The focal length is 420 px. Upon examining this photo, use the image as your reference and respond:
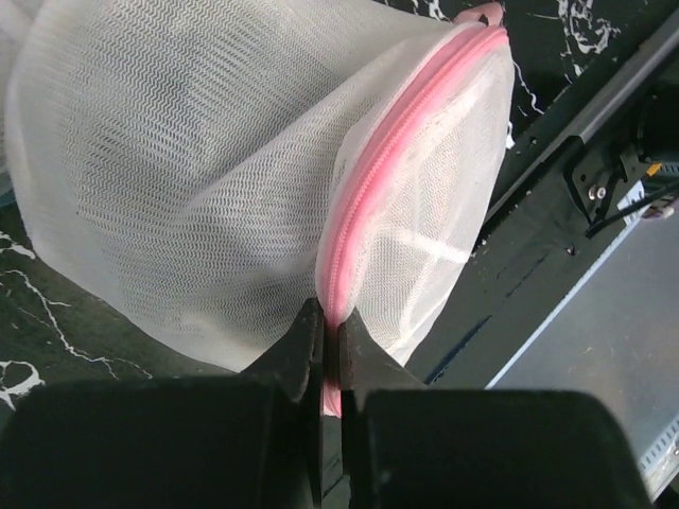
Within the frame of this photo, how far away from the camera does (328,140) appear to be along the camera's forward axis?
0.399 feet

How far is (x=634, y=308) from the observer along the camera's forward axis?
1.456ft

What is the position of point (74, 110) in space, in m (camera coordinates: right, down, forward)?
(-0.082, -0.045, 0.126)

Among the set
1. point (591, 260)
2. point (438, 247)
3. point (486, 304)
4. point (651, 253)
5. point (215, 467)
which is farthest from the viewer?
point (651, 253)

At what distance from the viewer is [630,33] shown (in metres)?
0.34

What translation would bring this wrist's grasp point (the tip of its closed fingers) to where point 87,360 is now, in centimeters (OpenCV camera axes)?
(-14.8, 4.1, 9.3)

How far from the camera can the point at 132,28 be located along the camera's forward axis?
0.12 m

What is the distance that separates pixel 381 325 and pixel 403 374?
0.06 m

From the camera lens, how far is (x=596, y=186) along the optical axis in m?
0.36

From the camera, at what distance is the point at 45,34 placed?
0.418 ft

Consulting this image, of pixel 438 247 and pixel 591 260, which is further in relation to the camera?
pixel 591 260

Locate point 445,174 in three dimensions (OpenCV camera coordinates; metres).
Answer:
(0.032, -0.026, 0.128)

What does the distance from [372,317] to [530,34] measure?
0.28 meters

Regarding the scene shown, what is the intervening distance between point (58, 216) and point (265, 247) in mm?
76

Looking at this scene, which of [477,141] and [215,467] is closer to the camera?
[215,467]

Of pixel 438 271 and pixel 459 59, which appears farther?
pixel 438 271

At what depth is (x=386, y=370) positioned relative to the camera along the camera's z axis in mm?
84

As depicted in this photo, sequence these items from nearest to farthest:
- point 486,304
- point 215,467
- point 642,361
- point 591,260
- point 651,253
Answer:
1. point 215,467
2. point 486,304
3. point 591,260
4. point 651,253
5. point 642,361

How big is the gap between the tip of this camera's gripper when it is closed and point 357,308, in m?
0.02

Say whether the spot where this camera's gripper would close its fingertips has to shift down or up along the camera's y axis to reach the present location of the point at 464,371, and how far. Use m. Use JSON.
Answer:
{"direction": "down", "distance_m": 0.081}

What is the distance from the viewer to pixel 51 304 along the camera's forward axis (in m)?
0.23

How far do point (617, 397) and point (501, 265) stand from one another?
0.28 m

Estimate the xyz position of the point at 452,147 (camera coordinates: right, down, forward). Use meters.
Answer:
(0.034, -0.034, 0.126)

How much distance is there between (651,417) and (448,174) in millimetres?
591

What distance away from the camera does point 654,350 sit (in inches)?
19.07

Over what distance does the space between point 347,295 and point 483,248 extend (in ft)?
0.81

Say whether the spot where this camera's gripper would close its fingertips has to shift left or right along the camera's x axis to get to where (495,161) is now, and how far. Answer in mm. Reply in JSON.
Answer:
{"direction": "right", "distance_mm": 57}
